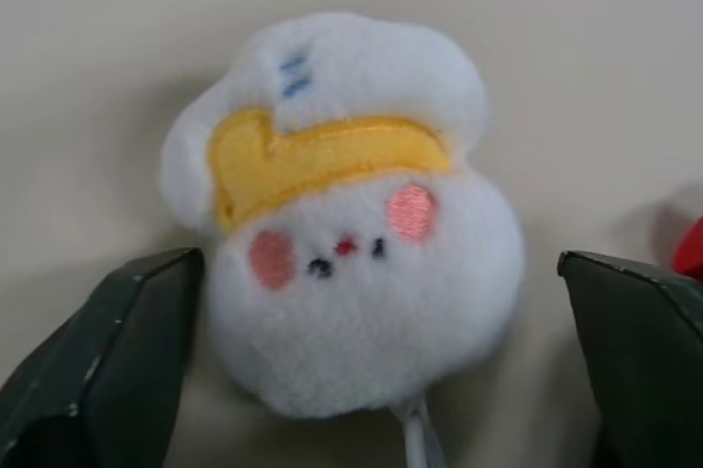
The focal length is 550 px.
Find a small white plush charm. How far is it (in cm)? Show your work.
Pixel: (345, 213)
Edge pixels: (208, 306), (519, 226)
Span in the image = sqrt((519 - 208)**2 + (306 - 226)**2) = 321 px
True span ~ 5.5 cm
Distance = focal length * true span / span in the image = 550 * 5.5 / 321 = 9.4 cm
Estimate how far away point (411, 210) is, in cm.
8.9
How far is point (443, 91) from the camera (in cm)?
9.6
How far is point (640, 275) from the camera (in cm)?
7.9
